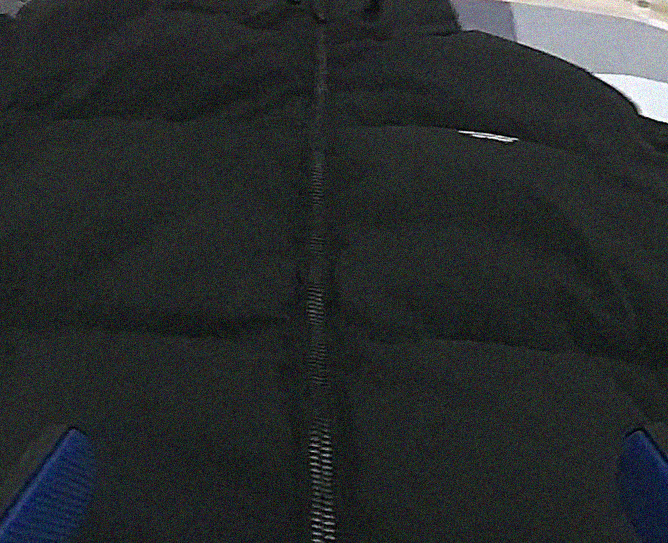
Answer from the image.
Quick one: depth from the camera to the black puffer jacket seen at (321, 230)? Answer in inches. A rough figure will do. 11
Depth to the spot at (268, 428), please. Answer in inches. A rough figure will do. 8
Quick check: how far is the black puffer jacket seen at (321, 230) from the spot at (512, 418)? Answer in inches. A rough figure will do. 5
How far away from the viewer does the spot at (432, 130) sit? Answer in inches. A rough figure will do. 13
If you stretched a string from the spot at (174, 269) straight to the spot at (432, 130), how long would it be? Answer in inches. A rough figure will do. 7
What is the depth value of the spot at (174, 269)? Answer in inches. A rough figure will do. 10
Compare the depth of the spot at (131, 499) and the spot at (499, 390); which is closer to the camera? spot at (131, 499)
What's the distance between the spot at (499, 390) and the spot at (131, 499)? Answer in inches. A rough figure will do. 5
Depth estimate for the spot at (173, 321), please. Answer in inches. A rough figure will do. 9
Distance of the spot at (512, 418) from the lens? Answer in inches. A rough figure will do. 8
